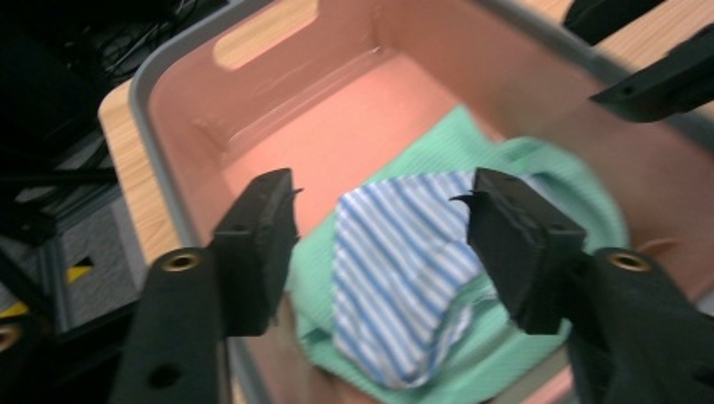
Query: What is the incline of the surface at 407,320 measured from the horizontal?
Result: 33°
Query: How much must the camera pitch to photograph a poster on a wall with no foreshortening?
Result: 61°
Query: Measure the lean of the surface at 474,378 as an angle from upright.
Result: 84°
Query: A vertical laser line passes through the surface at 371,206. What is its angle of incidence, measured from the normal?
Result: 13°
